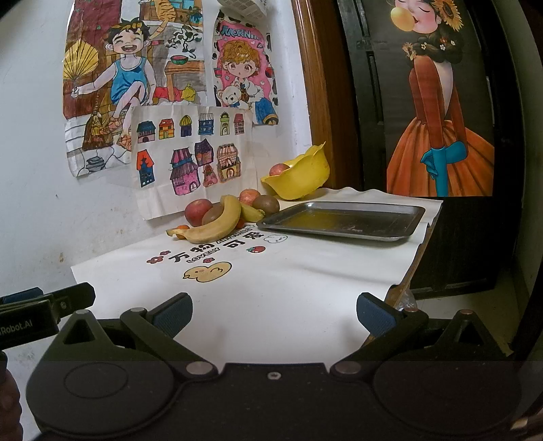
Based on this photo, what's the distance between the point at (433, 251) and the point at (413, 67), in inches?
33.1
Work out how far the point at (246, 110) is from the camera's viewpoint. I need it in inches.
26.3
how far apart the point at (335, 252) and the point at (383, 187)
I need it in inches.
29.6
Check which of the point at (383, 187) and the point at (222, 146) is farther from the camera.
point at (383, 187)
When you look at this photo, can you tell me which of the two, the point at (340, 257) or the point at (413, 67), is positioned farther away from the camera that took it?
point at (413, 67)
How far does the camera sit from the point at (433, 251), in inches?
40.9
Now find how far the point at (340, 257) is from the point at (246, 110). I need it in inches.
20.9
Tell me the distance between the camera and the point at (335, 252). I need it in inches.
14.4
